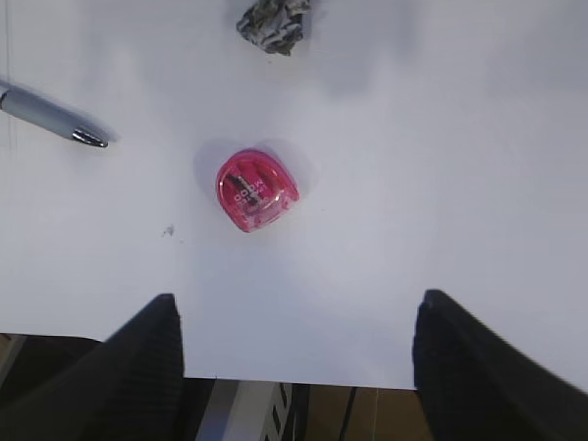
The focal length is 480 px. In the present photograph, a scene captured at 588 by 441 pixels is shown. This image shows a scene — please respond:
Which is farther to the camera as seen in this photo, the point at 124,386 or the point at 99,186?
the point at 99,186

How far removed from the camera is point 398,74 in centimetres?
24.1

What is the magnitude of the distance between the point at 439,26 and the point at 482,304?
155mm

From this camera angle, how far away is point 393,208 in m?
0.264

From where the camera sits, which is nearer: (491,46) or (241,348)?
(491,46)

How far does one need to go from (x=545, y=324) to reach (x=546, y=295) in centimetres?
1.9

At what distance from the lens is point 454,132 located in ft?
0.816

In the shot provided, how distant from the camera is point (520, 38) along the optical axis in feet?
0.763

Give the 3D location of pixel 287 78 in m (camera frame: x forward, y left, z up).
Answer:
(0.245, 0.004, 0.073)

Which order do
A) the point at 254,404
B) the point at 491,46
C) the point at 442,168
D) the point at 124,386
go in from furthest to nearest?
the point at 254,404 → the point at 442,168 → the point at 491,46 → the point at 124,386

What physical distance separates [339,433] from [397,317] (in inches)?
41.04

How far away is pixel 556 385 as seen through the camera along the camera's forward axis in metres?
0.078

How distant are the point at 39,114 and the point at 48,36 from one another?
40mm

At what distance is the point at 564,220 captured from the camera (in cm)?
26.0

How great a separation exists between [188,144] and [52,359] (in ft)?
1.115

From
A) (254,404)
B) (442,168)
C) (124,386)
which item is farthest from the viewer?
(254,404)

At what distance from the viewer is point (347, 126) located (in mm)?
251

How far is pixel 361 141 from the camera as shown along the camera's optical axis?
0.253 metres

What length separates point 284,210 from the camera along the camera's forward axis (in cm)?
25.5

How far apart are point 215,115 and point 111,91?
56mm

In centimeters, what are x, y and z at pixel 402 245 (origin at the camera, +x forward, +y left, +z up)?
(27.0, -6.1, -1.4)

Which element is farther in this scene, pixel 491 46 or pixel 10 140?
pixel 10 140

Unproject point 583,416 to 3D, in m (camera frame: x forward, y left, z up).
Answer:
(0.068, -0.040, -0.027)
